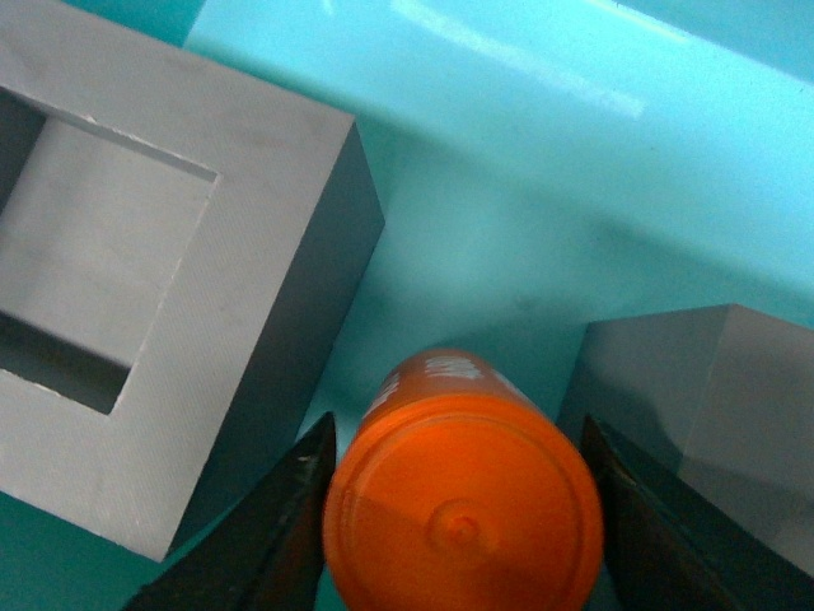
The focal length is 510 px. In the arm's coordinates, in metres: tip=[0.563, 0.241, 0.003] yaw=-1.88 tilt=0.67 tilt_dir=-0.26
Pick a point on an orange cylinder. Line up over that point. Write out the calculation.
Orange cylinder: at (461, 503)
Going straight down, the gripper lands at: (447, 425)
Error right in the picture ≈ 0.001 m
Error up in the picture ≈ -0.011 m
Picture right, in the arm's axes = (cos(yaw), sin(yaw)) = (cos(-1.88), sin(-1.88)) = (-0.304, -0.953)
Picture up, in the arm's axes = (-sin(yaw), cos(yaw)) = (0.953, -0.304)
Move = error right × picture right + error up × picture up = 0.001 × (-0.304, -0.953) + (-0.011) × (0.953, -0.304) = (-0.011, 0.002) m
Goal = tip + move = (0.563, 0.241) + (-0.011, 0.002) = (0.552, 0.243) m
Length of the move = √((-0.011)² + 0.002²) = 0.011 m
Lined up to begin with (within 0.02 m)? 0.011 < 0.02, so yes
